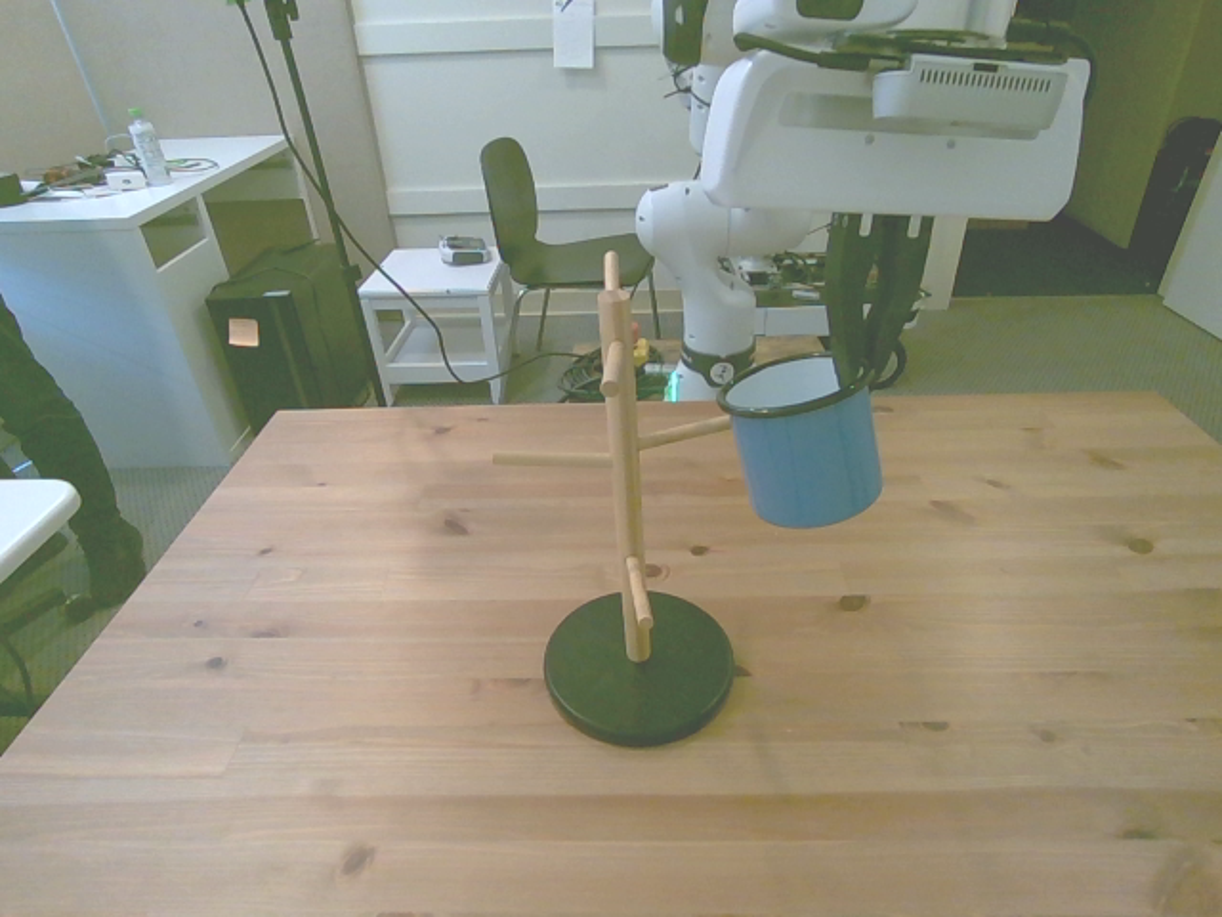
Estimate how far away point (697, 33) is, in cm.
75.7
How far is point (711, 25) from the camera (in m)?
0.752
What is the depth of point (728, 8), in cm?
74.1
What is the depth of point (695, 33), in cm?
75.8
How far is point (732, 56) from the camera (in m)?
0.785
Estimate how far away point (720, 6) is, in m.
0.741
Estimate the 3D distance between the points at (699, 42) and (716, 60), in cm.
3.6
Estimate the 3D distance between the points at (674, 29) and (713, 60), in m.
0.060
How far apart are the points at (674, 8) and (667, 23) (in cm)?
1.8
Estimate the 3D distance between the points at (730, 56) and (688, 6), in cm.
7.1
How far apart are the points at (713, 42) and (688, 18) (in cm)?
3.7
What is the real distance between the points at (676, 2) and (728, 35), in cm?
6.1
